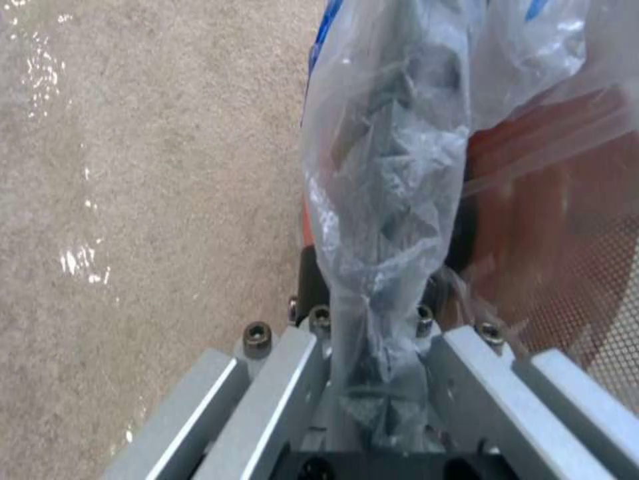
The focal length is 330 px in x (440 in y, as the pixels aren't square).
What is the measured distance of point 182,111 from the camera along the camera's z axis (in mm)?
333

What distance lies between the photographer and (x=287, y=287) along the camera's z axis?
1.074 ft

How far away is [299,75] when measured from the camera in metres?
0.351

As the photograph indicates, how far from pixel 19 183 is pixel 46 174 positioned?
2.4cm

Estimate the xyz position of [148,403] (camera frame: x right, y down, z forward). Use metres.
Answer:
(-0.162, 0.117, 0.304)

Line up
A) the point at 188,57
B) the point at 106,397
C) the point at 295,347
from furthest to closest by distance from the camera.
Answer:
the point at 188,57
the point at 106,397
the point at 295,347

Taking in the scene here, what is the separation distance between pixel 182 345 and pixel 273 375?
272 millimetres

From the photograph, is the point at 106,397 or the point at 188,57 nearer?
the point at 106,397

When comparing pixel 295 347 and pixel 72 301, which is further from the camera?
pixel 72 301

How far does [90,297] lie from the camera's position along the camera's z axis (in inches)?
12.06

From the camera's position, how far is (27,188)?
30.8cm

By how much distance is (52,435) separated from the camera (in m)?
0.292

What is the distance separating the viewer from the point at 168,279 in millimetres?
316

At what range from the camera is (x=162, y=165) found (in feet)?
1.068

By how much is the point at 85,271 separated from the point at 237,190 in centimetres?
15.5

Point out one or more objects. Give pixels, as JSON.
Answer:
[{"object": "crinkled clear plastic bag", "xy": [386, 174]}]

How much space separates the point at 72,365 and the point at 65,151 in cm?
15.5

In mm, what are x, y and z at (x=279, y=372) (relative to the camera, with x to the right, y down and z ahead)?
(-9, 23, 76)
